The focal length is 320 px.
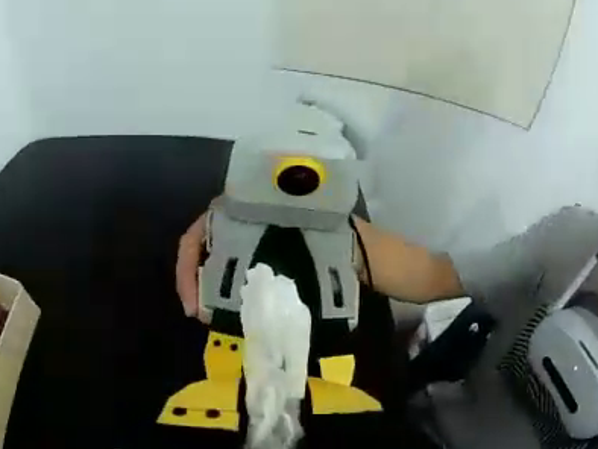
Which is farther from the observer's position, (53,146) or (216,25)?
(53,146)

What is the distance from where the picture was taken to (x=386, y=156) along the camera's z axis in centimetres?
62.5

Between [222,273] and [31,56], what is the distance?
624 millimetres

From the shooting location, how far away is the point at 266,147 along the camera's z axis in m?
0.15

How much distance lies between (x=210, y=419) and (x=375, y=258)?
0.933 ft

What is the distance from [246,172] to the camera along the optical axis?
161 millimetres

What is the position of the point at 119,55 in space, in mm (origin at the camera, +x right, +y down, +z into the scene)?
(-306, -302, 441)

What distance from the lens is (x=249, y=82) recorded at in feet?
1.68

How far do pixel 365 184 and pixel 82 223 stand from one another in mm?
539

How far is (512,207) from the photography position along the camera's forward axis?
2.420ft

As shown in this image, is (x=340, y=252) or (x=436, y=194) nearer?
(x=340, y=252)

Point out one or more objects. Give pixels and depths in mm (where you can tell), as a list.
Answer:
- white crumpled wad (275,339)
- black counter (100,263): 342 mm

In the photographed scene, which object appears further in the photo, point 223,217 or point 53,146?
point 53,146

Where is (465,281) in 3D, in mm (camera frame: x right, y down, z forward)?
(213, 70, 365)

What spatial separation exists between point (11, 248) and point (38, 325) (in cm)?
15.4

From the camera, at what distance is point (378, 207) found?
2.359 ft

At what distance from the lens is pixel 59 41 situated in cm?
39.1

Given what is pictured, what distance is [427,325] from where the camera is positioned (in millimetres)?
891
